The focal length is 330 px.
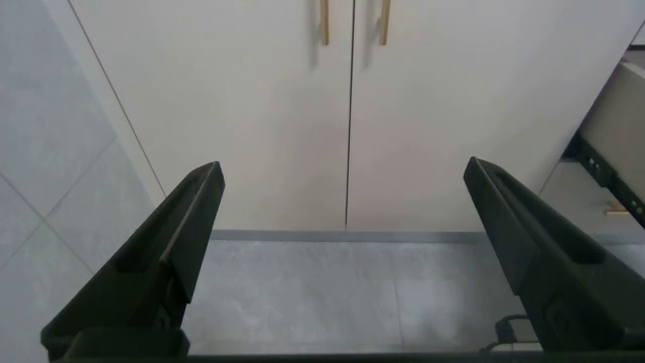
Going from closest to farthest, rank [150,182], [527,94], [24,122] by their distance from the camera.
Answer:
[24,122], [527,94], [150,182]

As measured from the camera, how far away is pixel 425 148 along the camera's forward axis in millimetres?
617

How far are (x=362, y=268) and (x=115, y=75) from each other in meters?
0.683

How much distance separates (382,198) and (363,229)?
12.0 centimetres

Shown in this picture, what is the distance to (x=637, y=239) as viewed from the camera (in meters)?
0.842

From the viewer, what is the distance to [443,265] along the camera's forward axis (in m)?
0.858

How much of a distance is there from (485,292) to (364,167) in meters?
0.456

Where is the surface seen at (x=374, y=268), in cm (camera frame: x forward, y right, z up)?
(86.3, 14.0, -22.1)

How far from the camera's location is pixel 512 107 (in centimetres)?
54.7

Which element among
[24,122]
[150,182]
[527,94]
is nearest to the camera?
[24,122]

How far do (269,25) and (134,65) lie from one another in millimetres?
228

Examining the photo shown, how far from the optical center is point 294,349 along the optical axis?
0.721m

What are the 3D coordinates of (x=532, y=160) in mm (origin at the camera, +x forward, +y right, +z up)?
(628, 408, 45)

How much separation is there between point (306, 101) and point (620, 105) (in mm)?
487

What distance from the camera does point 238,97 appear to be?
0.550m

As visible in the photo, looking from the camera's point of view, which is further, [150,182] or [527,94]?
[150,182]

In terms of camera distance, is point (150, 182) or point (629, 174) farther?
point (150, 182)

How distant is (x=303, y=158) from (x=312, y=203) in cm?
13.3

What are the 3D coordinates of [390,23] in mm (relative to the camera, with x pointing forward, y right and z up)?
(459, 97, 225)

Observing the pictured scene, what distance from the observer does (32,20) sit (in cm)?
43.8

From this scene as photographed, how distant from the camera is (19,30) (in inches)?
16.55

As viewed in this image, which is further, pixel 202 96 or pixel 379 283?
pixel 379 283

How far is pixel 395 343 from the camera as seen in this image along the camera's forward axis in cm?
71.8
